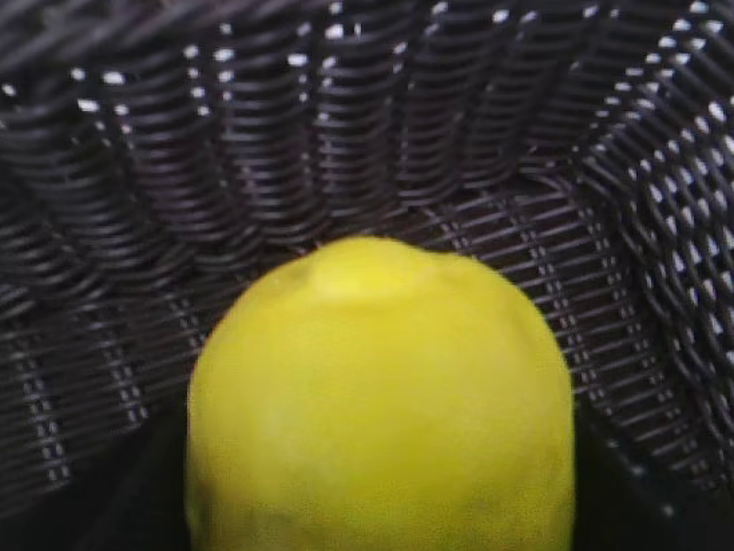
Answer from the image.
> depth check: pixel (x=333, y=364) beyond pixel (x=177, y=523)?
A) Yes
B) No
B)
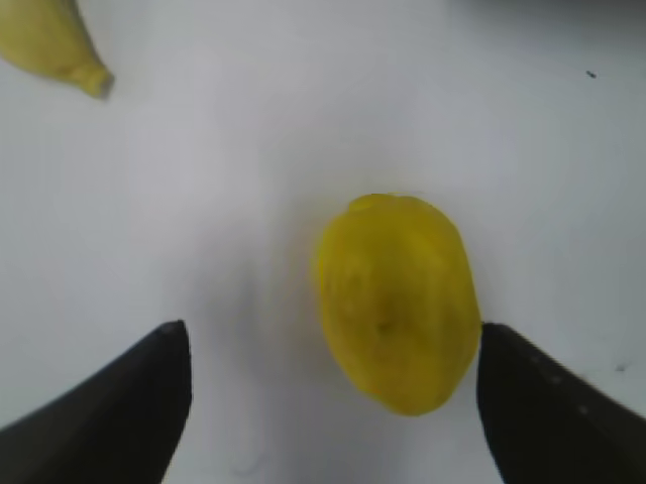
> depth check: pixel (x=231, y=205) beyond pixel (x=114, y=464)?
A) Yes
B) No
A)
